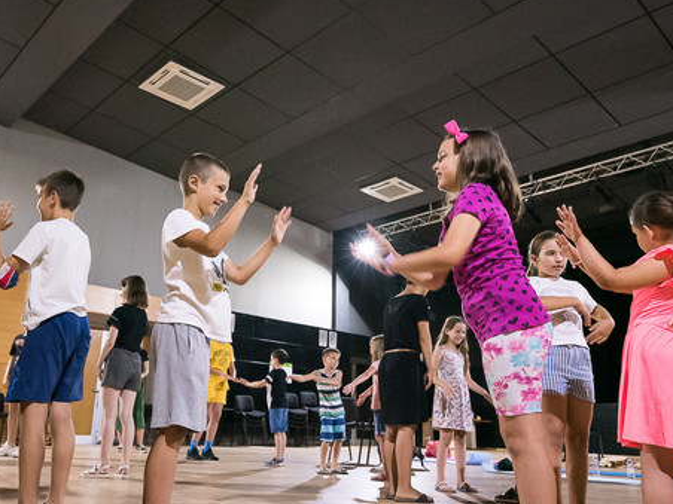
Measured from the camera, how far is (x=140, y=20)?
530 centimetres

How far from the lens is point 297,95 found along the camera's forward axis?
662cm

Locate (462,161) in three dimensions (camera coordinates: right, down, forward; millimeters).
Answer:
(391, -291, 1823)

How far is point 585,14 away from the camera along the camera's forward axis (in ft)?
18.2

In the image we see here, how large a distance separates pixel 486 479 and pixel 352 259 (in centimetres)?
679

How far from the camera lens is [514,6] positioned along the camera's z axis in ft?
17.6

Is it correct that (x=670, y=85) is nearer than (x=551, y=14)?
No

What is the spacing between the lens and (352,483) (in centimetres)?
440

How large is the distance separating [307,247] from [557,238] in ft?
29.8

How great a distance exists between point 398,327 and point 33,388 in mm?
2408

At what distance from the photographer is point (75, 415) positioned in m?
7.26

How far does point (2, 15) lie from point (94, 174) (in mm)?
2999

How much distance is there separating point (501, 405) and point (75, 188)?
1754 millimetres

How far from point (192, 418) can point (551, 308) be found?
170 centimetres

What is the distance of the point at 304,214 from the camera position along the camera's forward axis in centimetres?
1071

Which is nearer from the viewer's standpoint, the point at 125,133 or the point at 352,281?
the point at 125,133

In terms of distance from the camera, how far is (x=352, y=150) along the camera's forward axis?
8146mm

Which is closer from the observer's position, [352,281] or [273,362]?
[273,362]

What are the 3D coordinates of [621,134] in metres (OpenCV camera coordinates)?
(3.65, -1.54, 7.73)

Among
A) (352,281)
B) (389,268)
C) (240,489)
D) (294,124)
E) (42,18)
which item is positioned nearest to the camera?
(389,268)

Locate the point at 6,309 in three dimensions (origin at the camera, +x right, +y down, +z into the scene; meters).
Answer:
(-4.33, 0.77, 6.71)

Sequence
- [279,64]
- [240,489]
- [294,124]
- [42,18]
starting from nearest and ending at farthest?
[240,489] < [42,18] < [279,64] < [294,124]

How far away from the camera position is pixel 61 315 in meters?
1.92
